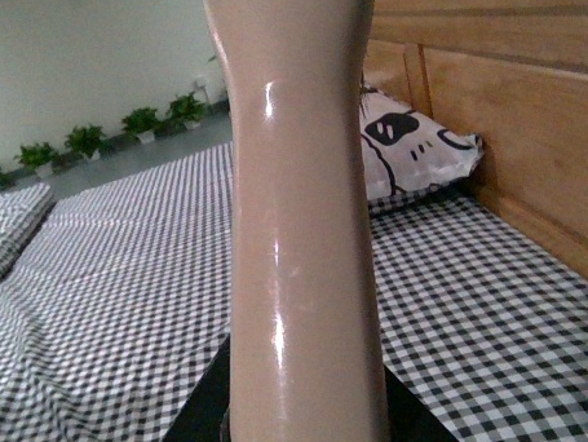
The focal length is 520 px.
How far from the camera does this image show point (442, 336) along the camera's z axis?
62.3 centimetres

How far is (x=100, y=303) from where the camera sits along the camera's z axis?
36.44 inches

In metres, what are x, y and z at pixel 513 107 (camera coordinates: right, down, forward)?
(0.292, -0.151, 0.718)

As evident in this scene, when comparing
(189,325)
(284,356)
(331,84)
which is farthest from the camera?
(189,325)

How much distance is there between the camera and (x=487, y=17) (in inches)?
28.22

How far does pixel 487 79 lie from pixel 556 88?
148 millimetres

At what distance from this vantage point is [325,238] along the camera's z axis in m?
0.082

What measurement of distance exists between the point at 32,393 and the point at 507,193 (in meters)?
0.772

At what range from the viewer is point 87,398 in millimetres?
685

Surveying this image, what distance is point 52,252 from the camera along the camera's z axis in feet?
4.039

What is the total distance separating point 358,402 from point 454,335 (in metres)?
0.585

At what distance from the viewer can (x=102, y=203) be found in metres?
1.490

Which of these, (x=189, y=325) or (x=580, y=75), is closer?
(x=580, y=75)

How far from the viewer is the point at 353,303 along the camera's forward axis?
0.254ft

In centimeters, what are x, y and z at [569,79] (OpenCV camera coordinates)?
(30.2, -15.6, 59.9)

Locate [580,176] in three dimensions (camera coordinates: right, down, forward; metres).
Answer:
(0.330, -0.051, 0.623)

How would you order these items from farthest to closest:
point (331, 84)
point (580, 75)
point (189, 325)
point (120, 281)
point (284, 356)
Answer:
point (120, 281) > point (189, 325) > point (580, 75) > point (331, 84) > point (284, 356)

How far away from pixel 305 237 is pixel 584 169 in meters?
0.630

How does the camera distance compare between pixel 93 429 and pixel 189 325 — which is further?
pixel 189 325

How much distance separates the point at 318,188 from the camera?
0.085 metres

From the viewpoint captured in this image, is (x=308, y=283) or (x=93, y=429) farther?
(x=93, y=429)

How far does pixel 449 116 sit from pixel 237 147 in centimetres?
89.2

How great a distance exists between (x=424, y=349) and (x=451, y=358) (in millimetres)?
33
